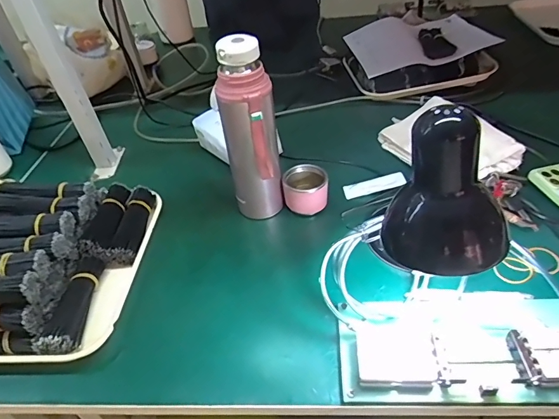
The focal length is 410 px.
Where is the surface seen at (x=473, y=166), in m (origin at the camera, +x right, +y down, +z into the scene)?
(0.155, -0.035, 0.324)

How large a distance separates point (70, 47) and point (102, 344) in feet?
2.385

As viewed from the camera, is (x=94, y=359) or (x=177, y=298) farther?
(x=177, y=298)

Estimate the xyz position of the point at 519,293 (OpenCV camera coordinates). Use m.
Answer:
(0.291, 0.102, 0.488)

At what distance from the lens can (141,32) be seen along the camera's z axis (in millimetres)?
1154

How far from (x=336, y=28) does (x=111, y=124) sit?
2.420 ft

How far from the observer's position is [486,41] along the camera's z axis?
89.1 cm

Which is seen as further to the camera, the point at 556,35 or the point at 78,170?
the point at 556,35

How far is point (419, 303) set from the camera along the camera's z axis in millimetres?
496

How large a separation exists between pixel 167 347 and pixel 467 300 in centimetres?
36.6

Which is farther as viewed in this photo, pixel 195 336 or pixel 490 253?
pixel 195 336

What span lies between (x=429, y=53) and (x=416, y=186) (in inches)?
23.99

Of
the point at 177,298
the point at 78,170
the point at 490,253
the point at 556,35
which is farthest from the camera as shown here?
the point at 556,35

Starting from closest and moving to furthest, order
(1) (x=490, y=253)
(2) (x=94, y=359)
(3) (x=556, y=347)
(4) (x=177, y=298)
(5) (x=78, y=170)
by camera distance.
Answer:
(1) (x=490, y=253) → (3) (x=556, y=347) → (2) (x=94, y=359) → (4) (x=177, y=298) → (5) (x=78, y=170)

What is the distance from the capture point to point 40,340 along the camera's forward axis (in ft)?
1.530

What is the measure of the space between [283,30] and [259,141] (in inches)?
26.27

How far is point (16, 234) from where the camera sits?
53.4 centimetres

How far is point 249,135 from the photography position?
538 millimetres

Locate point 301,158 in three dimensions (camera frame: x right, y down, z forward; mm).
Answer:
(41, -94, 744)

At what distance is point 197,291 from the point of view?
55.0 cm

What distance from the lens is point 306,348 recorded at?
18.43 inches

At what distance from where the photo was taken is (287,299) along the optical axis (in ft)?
1.764

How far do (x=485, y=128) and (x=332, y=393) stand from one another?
514 mm
